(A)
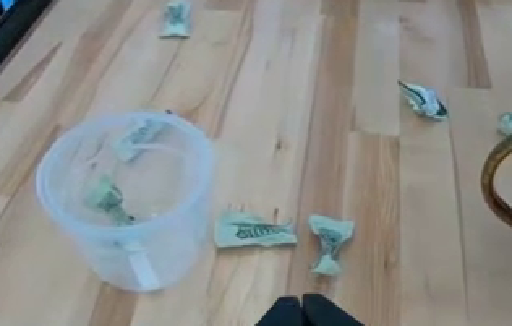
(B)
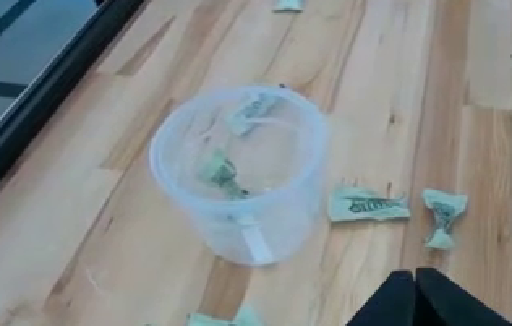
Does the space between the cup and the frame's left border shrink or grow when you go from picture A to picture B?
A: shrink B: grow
B: grow
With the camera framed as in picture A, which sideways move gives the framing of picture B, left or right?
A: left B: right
A: left
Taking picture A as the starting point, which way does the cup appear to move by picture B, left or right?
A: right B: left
A: right
